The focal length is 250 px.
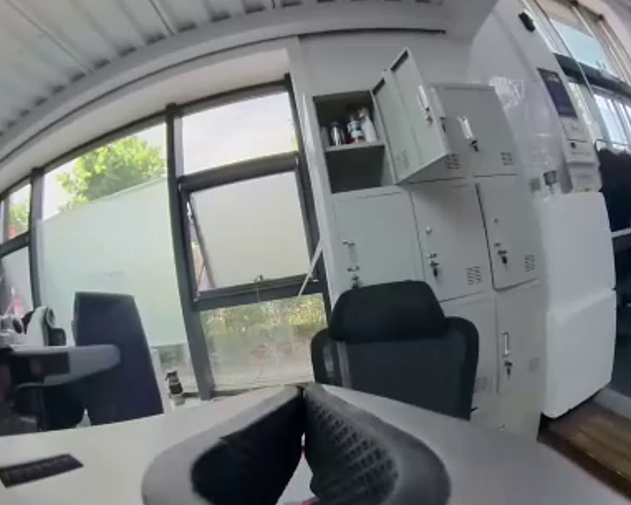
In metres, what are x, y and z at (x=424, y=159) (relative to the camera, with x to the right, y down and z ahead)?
(0.356, -0.301, 0.769)

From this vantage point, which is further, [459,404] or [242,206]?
[242,206]

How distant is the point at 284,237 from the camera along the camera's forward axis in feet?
5.704

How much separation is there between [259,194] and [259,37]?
1107mm

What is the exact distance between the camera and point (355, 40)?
1.482 metres

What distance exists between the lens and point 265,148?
5.715ft

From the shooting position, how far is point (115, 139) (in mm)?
1695

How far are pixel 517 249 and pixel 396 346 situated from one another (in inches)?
26.93

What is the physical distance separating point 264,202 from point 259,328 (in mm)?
881

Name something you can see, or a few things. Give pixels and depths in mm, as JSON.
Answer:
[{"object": "chair", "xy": [401, 350], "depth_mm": 738}]

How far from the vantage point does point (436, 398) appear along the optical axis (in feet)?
2.154

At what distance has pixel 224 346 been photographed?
1.638 metres

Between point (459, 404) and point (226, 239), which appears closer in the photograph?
point (459, 404)

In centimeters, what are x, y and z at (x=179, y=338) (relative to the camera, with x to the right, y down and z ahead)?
(-96.6, 61.5, 158.7)

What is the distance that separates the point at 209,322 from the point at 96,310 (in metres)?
1.586

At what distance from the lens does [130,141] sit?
1.704 metres

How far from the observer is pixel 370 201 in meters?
0.908

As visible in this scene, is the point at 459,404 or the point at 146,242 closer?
the point at 459,404
